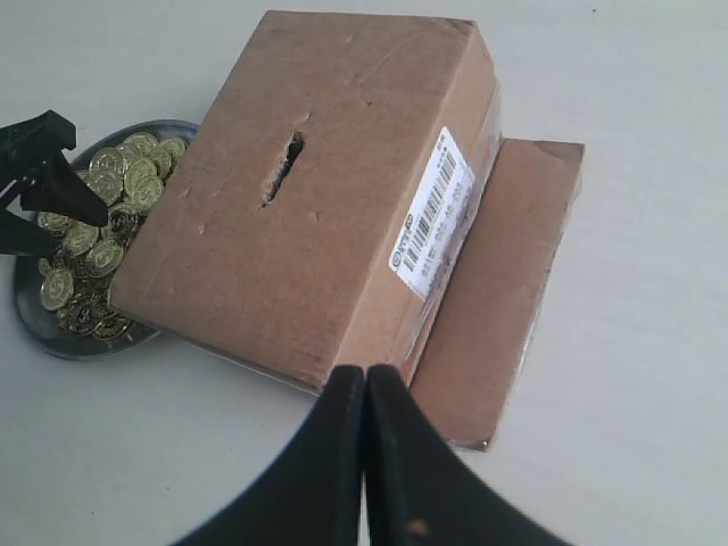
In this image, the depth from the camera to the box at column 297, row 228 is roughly 0.261m.
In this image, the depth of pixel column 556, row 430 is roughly 0.290m.
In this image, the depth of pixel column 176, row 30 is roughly 0.540m.
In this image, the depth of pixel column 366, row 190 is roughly 0.257m.
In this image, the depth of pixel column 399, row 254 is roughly 0.254m.
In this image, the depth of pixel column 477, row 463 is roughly 0.295m.
